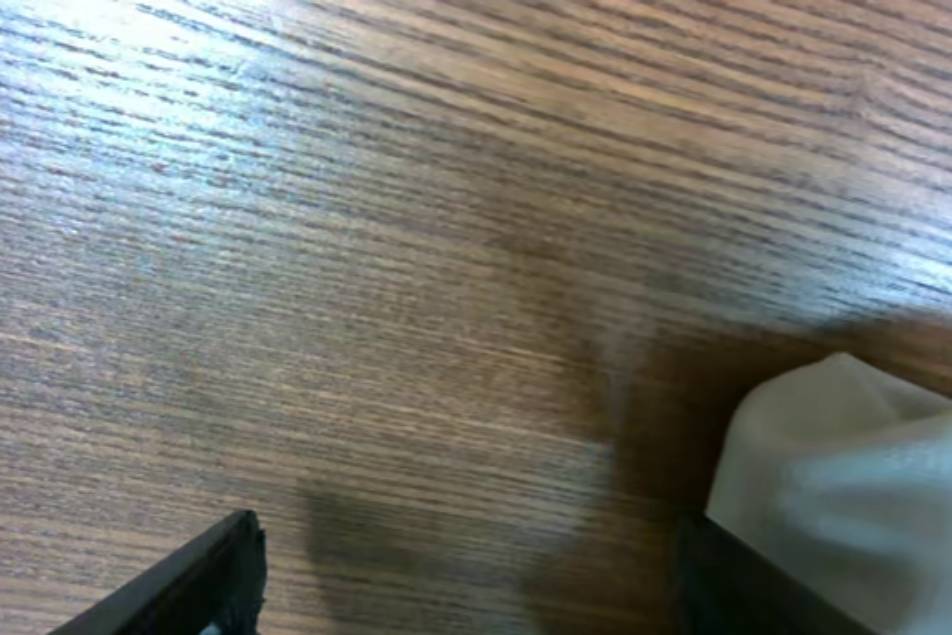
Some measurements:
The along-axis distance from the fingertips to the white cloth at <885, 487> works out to 1.9 centimetres.
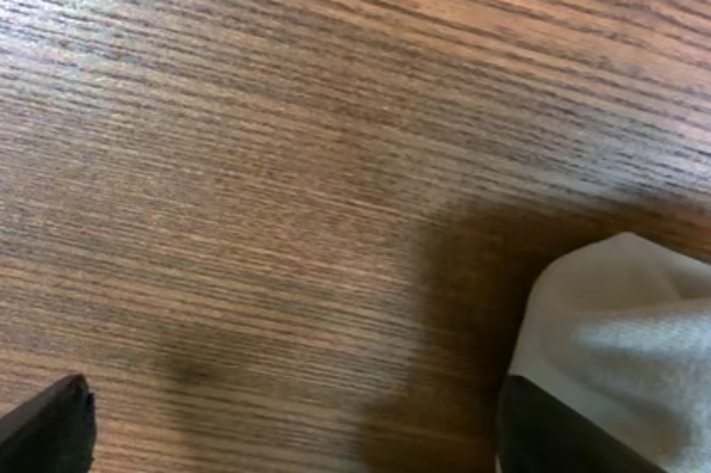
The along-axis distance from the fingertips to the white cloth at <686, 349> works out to 1.1 centimetres.
